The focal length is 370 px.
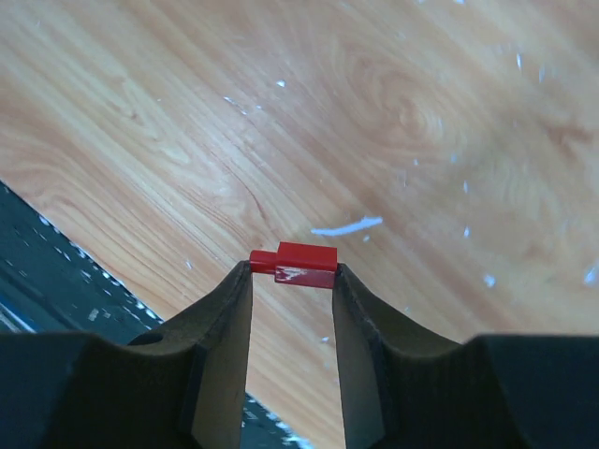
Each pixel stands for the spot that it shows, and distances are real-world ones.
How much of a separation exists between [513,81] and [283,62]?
0.322 feet

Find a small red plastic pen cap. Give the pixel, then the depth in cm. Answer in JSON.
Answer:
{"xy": [299, 263], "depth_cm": 14.2}

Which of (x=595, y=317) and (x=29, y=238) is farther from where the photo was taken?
(x=29, y=238)

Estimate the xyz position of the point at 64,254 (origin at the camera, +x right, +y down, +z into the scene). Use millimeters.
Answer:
(-131, 18, 203)

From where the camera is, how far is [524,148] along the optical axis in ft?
0.51

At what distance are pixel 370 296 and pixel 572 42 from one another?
13.4 centimetres

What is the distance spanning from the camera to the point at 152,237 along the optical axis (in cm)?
19.2

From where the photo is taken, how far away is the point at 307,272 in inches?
5.62

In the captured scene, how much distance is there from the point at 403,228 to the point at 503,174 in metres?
0.05

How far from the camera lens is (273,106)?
167 millimetres

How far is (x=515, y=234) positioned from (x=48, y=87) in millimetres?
237

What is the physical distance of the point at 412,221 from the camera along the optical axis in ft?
0.56

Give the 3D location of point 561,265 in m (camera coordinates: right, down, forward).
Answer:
(0.121, 0.020, 0.165)

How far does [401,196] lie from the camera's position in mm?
168

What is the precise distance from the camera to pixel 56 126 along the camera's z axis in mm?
186

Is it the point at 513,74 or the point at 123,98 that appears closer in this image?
the point at 513,74

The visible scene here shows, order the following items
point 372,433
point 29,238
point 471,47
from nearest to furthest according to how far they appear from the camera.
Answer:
point 372,433 → point 471,47 → point 29,238

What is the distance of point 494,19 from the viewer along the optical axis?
0.15m
